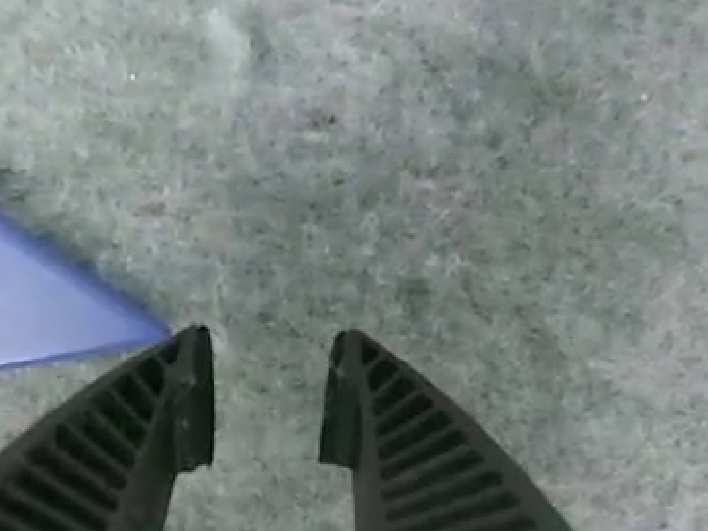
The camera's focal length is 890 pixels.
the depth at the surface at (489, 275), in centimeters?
approximately 16.1 centimeters
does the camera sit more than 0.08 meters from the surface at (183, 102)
yes
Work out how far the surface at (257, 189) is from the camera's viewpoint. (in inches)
approximately 6.0 inches
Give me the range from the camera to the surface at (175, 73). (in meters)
approximately 0.149 meters
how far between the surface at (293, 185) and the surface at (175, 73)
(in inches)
approximately 1.1 inches
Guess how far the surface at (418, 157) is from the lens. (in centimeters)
approximately 15.7 centimeters
